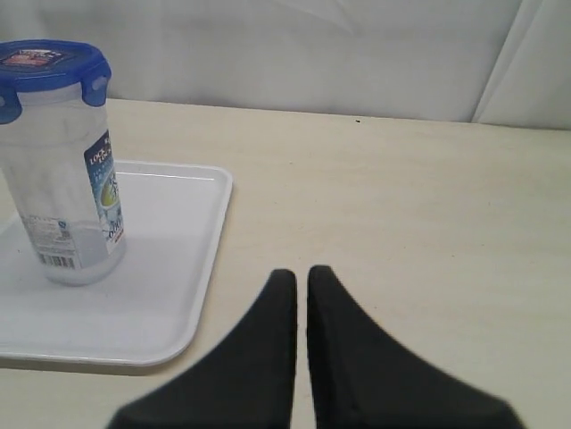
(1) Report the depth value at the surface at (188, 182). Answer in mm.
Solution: That's 505 millimetres.
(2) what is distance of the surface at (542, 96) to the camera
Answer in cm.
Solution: Depth: 62.7 centimetres.
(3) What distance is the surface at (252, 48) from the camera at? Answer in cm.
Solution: Its depth is about 63.1 centimetres.
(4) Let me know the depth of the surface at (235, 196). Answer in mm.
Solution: Its depth is about 485 millimetres.
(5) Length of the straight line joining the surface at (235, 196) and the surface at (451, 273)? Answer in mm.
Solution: Somewhere around 233 millimetres.
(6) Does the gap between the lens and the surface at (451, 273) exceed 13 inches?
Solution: yes
